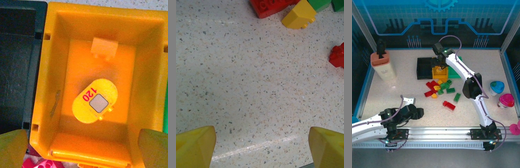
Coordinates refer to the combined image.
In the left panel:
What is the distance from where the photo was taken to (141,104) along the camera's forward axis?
15.4 centimetres

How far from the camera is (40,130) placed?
0.13 m

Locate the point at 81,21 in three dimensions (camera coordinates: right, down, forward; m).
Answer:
(-0.002, -0.065, 0.144)

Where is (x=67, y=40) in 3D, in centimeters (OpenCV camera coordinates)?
(-2.2, -6.1, 19.0)

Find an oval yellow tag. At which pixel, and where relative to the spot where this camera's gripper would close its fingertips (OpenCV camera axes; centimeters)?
(95,101), offset (1.5, -1.4, 7.8)

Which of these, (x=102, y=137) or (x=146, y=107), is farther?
(x=102, y=137)

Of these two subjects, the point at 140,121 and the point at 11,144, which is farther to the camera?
the point at 140,121

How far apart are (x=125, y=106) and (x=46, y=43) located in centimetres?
13.7

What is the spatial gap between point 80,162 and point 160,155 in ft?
0.41

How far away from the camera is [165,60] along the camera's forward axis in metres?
0.12

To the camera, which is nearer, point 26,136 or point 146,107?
point 26,136

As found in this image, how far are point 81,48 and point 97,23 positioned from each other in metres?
0.06

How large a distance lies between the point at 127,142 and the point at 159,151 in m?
0.12

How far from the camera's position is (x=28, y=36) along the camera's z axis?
211 mm

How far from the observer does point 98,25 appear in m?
0.15

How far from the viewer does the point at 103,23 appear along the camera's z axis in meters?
0.14

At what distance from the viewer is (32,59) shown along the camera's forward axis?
13.3 cm

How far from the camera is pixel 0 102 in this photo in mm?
213
